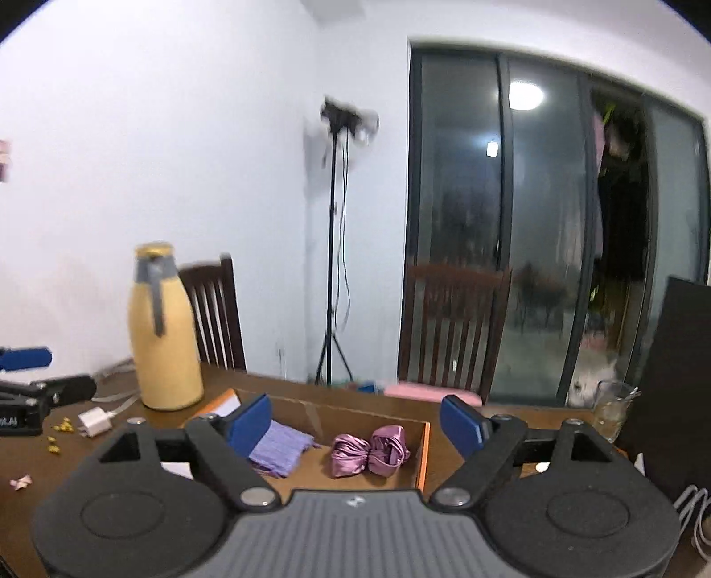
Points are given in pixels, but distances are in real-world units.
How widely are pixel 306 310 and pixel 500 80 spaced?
1.965 m

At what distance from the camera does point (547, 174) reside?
5.615 ft

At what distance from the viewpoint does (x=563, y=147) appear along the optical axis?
164.2 centimetres

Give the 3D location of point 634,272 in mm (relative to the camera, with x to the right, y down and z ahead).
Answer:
(2290, -211, 1995)

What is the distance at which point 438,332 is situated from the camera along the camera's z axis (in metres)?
1.279

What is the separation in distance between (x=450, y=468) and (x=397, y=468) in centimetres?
9.4

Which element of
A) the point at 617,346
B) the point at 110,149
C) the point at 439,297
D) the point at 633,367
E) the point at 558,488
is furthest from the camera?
the point at 617,346

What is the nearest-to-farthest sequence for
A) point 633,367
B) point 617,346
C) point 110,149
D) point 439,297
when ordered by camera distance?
point 110,149 < point 439,297 < point 633,367 < point 617,346

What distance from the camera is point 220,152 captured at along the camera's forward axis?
112.2cm

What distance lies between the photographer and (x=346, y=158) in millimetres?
1835

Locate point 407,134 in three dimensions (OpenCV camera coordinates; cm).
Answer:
(30.1, -91.8, 179.4)

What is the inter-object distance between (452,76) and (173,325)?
211.2 centimetres

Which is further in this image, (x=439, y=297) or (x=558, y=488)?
(x=439, y=297)

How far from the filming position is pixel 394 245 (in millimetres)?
1908

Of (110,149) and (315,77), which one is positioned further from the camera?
(315,77)

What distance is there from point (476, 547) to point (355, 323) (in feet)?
6.531

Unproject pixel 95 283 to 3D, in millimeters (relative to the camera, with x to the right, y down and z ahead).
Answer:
(-664, -33, 655)

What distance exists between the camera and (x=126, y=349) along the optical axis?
765 millimetres

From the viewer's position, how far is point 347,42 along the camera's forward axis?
1744 mm

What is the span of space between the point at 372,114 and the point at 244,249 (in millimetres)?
946

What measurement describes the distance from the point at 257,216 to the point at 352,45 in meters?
1.370

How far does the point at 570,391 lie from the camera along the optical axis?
1867 millimetres

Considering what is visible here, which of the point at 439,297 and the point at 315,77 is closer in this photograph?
the point at 439,297
